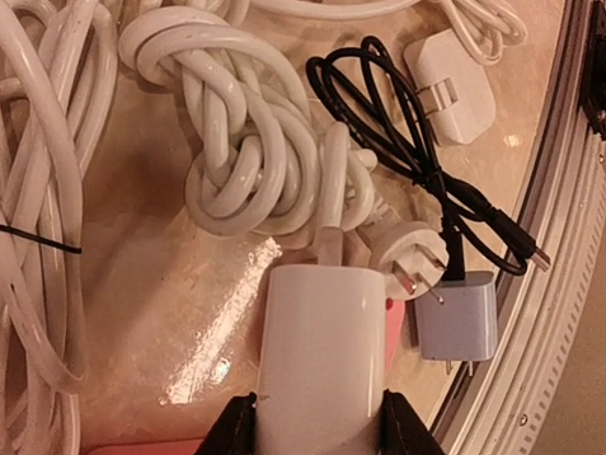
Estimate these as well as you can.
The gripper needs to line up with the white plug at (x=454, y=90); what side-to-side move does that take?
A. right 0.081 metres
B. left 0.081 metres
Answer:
A.
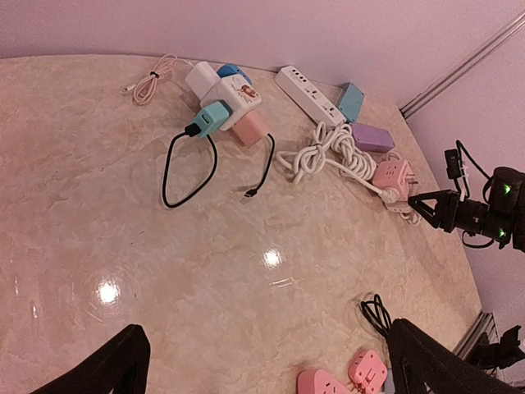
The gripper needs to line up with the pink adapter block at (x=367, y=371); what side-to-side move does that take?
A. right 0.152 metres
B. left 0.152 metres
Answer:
A.
